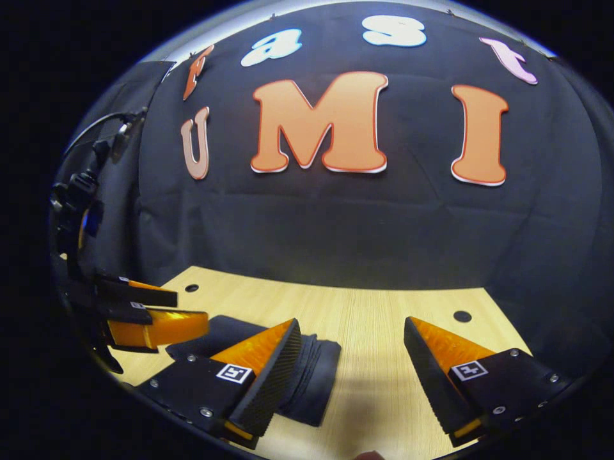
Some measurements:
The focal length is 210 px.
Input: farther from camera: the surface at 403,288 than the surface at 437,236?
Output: Yes.
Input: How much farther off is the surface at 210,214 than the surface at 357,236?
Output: 15.5 cm.
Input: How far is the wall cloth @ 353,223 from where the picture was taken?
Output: 53.1 cm.
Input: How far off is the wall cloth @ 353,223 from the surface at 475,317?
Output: 47.4 cm.
